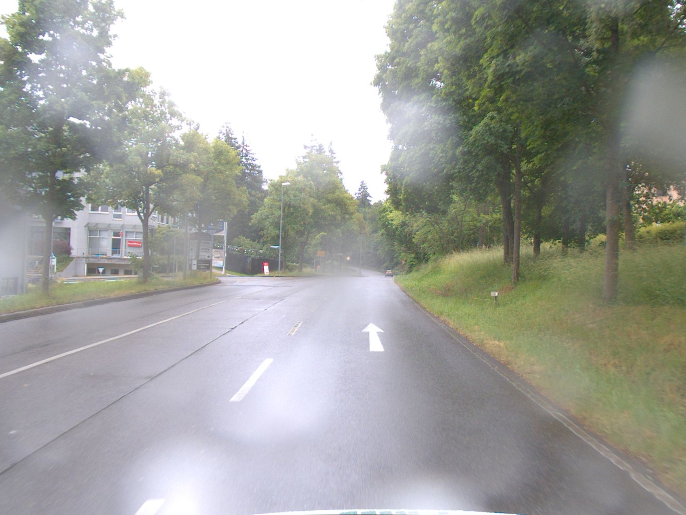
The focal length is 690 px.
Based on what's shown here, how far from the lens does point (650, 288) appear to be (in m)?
13.3

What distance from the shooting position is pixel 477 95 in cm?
1659

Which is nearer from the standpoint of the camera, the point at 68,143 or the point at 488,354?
the point at 488,354

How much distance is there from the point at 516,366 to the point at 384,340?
3.48 metres

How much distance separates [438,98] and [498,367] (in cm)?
1575

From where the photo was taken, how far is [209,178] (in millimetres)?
38925

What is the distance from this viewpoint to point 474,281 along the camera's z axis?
1329 inches

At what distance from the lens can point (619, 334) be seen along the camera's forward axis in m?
12.2

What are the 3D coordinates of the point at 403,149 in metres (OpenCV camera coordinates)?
(2.98, -5.04, 33.95)

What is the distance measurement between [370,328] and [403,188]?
1560 cm

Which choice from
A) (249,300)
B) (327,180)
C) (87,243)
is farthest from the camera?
(327,180)

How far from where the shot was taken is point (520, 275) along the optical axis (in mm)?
24654

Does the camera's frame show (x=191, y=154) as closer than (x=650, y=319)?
No

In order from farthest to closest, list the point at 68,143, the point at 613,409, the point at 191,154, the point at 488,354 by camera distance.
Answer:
1. the point at 191,154
2. the point at 68,143
3. the point at 488,354
4. the point at 613,409

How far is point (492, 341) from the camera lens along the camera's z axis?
12.7 m

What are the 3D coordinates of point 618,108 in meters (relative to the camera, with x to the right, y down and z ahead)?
(5.11, -2.64, 12.75)

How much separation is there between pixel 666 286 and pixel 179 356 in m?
8.60

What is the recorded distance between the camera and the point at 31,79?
66.0ft

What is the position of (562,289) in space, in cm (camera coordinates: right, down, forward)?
(601, 83, 1879)

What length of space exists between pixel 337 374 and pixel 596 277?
906 cm

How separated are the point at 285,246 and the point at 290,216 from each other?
2.98 metres

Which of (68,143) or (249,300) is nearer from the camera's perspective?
(68,143)

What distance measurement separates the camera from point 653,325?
11.8 metres
